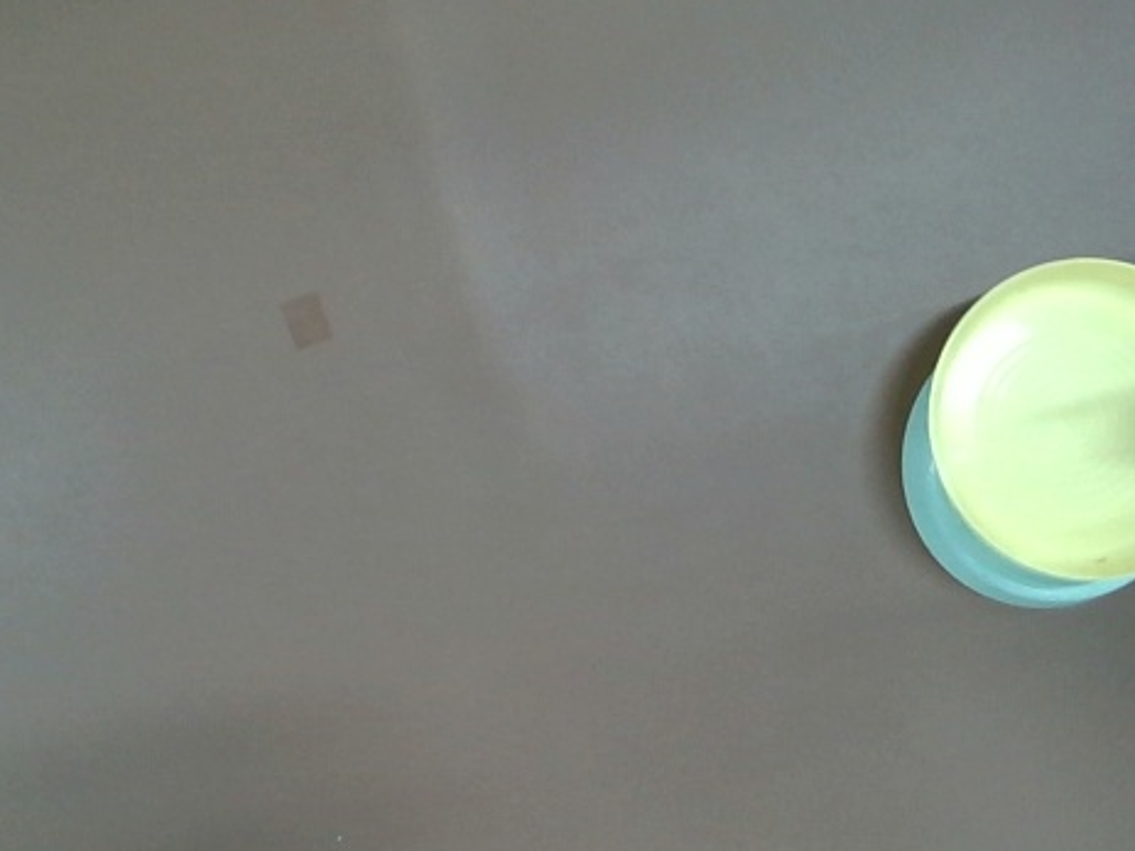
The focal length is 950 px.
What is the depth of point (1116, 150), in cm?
56.8
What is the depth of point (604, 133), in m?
0.566
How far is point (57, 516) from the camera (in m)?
0.577
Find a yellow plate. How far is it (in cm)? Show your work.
Pixel: (1084, 376)
Opposite edges: (1082, 258), (1082, 577)
Apparent span = 577 - 258 = 319 px
Physical span ≈ 18.1 cm
Depth = focal length · physical span / apparent span = 950 · 18.1 / 319 = 53.9 cm
